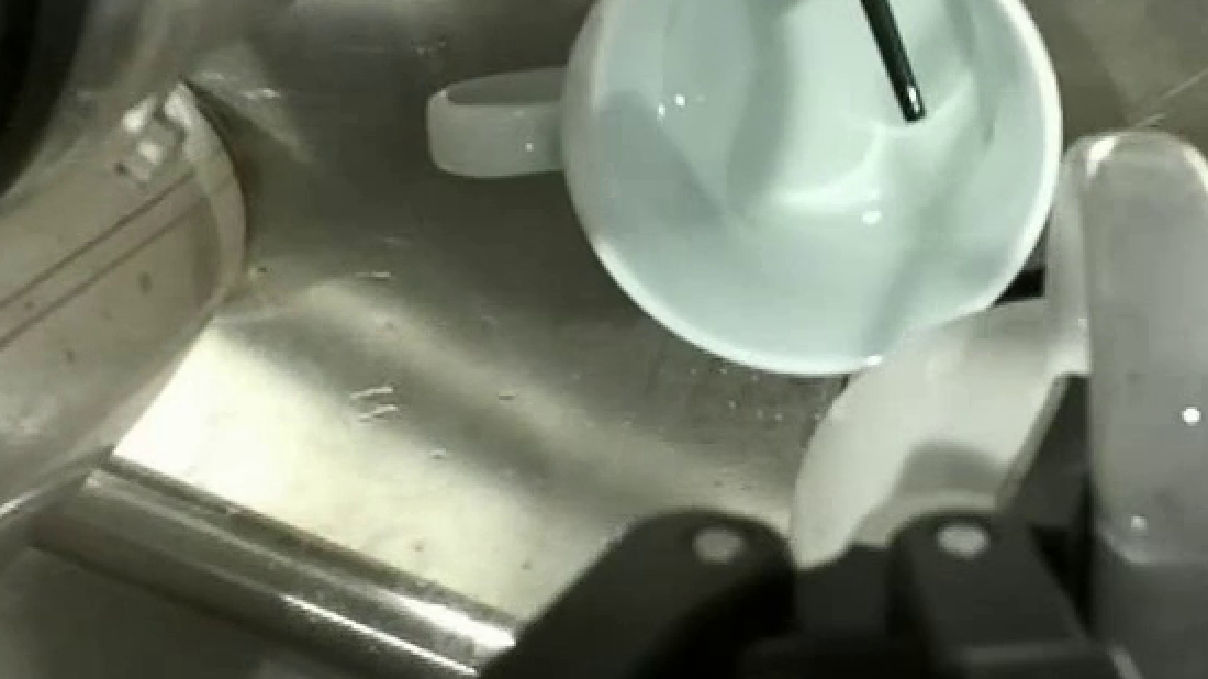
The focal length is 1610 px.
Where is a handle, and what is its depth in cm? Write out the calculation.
Pixel: (486, 115)
Opposite edges: (427, 123), (558, 123)
Size in pixels = 558 - 427 = 131 px
Physical size ≈ 2.5 cm
Depth = focal length · physical size / size in pixels = 1610 · 2.5 / 131 = 30.7 cm
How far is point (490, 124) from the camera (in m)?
0.294
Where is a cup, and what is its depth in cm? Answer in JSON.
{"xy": [807, 225], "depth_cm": 33.5}
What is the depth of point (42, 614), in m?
0.364
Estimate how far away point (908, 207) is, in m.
0.328
